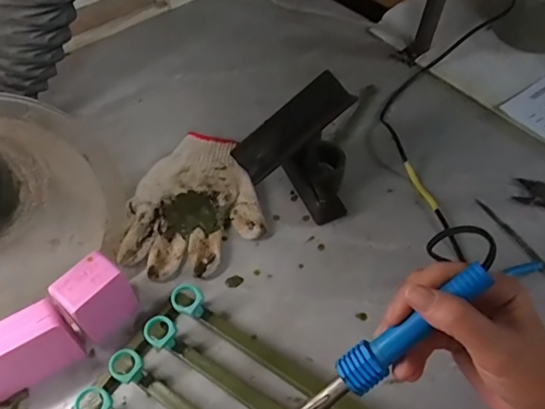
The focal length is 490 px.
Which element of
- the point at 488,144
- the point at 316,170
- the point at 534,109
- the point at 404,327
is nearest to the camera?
the point at 404,327

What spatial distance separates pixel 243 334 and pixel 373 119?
13.96 inches

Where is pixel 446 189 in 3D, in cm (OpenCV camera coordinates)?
(21.0, -1.9, 59.4)

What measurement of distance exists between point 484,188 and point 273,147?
24.9cm

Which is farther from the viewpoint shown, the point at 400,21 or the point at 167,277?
the point at 400,21

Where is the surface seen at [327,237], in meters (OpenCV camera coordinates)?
(0.060, 0.036, 0.535)

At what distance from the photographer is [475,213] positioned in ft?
1.871

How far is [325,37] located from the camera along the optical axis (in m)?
0.793

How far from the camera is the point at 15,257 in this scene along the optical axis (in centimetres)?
49.9

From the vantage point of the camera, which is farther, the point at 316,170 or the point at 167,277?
the point at 316,170

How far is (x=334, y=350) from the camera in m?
0.450

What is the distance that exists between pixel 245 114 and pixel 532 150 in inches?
14.28

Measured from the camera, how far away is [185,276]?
50.5 cm

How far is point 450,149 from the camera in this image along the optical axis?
60.6 centimetres

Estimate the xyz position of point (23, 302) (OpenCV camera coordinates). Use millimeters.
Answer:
(-237, 93, 468)

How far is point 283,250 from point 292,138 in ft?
0.400

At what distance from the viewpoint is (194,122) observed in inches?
26.25

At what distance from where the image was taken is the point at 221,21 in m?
0.847

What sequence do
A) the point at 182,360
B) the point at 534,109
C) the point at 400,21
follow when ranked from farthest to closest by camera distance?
the point at 400,21 > the point at 534,109 > the point at 182,360

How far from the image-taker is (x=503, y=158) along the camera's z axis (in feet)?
1.974

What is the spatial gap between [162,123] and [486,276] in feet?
1.613

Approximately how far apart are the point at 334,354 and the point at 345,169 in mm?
228

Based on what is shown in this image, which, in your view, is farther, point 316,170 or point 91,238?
point 316,170
